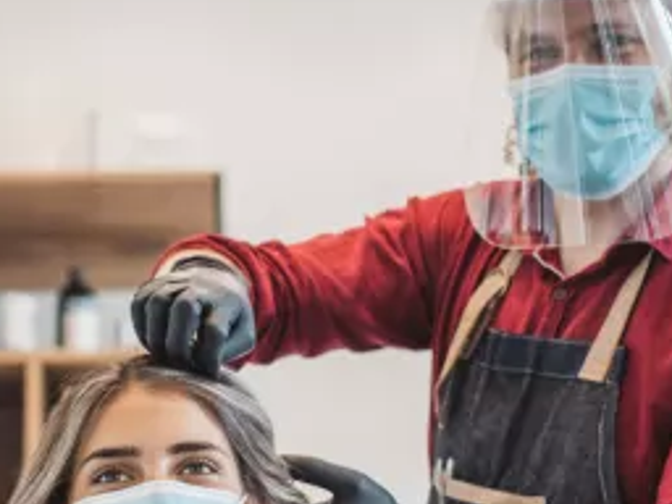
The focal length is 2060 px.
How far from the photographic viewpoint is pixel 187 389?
2215 mm

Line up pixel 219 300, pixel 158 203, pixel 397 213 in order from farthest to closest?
pixel 158 203 → pixel 397 213 → pixel 219 300

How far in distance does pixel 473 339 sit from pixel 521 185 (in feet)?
0.65

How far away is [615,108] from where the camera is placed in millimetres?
2215

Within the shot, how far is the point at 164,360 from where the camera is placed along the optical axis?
2174 mm

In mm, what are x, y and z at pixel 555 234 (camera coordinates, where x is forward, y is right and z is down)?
(2318, 241, -19)

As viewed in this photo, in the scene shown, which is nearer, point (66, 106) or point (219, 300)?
point (219, 300)

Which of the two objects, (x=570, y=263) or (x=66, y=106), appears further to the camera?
(x=66, y=106)

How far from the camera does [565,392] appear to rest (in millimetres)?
2288

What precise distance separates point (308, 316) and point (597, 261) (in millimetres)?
349

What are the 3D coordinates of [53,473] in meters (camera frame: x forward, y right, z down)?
(2.23, -0.31, 0.24)

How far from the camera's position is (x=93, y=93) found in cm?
456

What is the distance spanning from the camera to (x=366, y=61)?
4638mm

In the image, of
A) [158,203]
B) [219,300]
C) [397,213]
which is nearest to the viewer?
[219,300]

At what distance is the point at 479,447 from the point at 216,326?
418 mm

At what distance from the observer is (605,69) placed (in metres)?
2.21

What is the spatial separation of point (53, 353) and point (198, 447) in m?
1.71

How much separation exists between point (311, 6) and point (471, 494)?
2449mm

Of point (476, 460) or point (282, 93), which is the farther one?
point (282, 93)

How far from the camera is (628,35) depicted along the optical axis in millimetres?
2236

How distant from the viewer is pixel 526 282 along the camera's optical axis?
2392mm

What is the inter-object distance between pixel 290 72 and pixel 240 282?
2.38 m

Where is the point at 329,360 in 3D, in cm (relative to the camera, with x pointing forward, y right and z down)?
(444, -1, 23)
